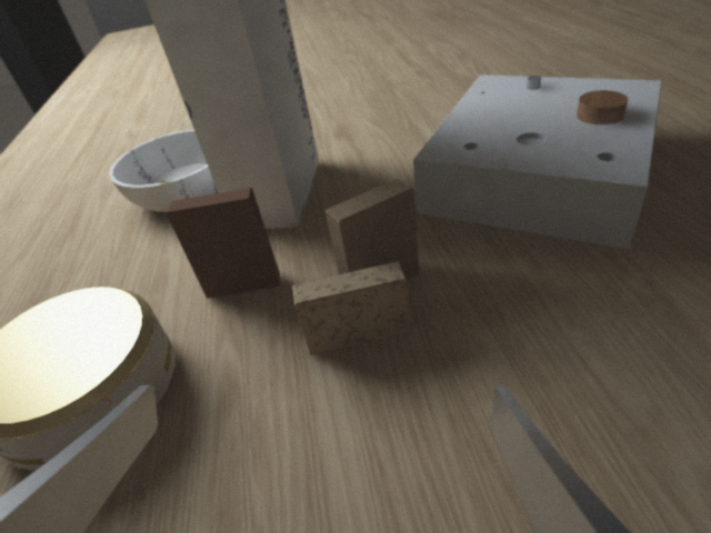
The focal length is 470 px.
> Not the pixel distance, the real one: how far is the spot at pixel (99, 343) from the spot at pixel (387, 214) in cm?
14.4
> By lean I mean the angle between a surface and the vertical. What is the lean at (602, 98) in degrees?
90
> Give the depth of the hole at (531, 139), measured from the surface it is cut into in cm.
0.4
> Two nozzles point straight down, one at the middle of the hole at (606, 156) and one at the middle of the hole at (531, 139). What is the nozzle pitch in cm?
4.5
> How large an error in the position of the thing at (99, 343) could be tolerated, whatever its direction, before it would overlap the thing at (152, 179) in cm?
10.1
